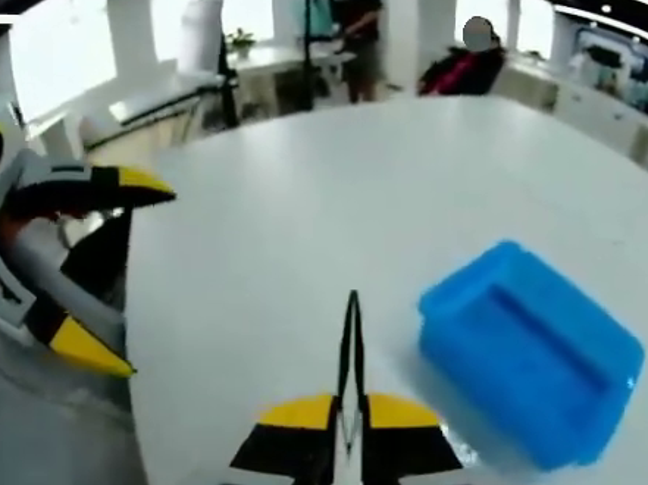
Report the depth value at the spot at pixel (x=525, y=375).

That's 0.195 m.

Depth estimate for the spot at pixel (x=506, y=293), please.

The depth is 0.253 m.

nearer the camera? the spot at pixel (x=162, y=426) or the spot at pixel (x=234, y=37)

The spot at pixel (x=162, y=426).

Can you tell how far the spot at pixel (x=509, y=121) is from the camera?

Around 0.689 m.

At what distance from the camera does the spot at pixel (x=303, y=125) appear?

0.648 m, roughly.

Does the spot at pixel (x=284, y=138) fall at a range of less than 1 m from the camera?

Yep.

